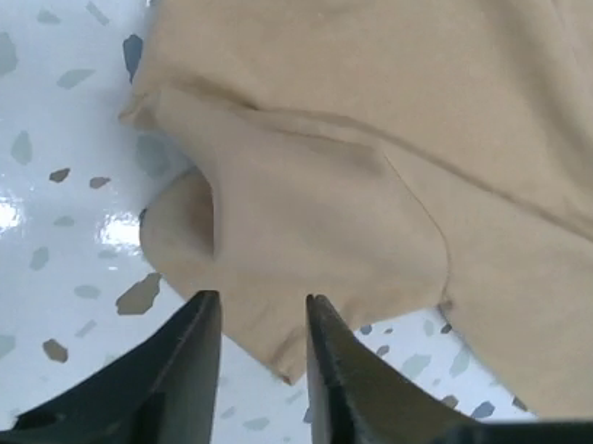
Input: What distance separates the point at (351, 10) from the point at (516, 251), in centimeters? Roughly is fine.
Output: 18 centimeters
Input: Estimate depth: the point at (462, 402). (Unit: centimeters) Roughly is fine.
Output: 36 centimeters
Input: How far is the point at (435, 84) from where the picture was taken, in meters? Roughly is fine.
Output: 0.29 meters
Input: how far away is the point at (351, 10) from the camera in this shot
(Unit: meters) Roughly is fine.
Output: 0.27 meters
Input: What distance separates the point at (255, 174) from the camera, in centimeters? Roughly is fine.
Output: 25 centimeters
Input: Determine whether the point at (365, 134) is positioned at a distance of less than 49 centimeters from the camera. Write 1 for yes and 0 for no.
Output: 1
